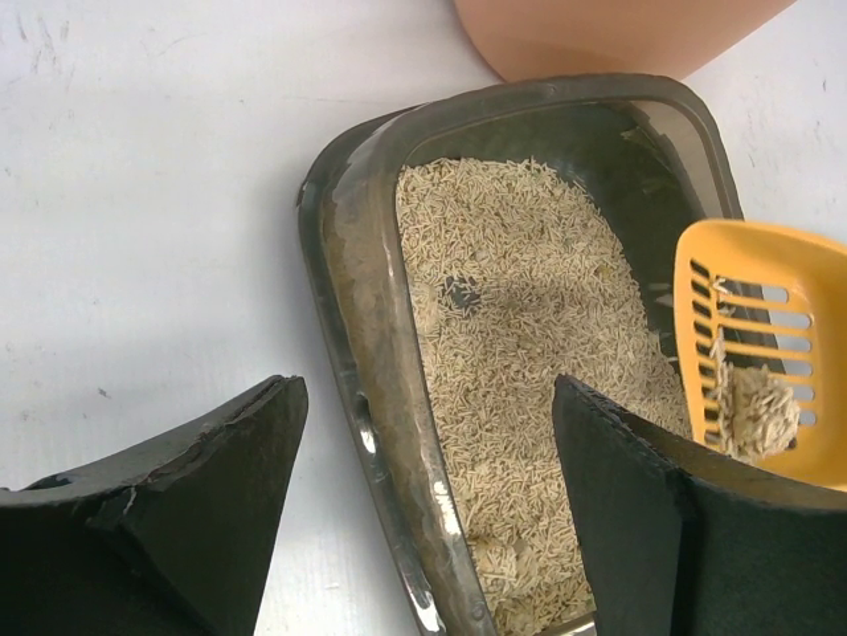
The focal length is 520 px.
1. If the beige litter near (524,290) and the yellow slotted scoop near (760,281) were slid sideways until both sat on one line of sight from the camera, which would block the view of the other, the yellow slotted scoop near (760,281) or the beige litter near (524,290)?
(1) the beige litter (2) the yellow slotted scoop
(2)
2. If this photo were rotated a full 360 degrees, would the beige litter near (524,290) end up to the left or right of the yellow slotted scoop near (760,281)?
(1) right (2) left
(2)
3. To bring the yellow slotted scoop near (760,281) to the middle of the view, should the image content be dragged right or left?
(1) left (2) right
(1)
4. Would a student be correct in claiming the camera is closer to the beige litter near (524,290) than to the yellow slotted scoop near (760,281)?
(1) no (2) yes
(1)
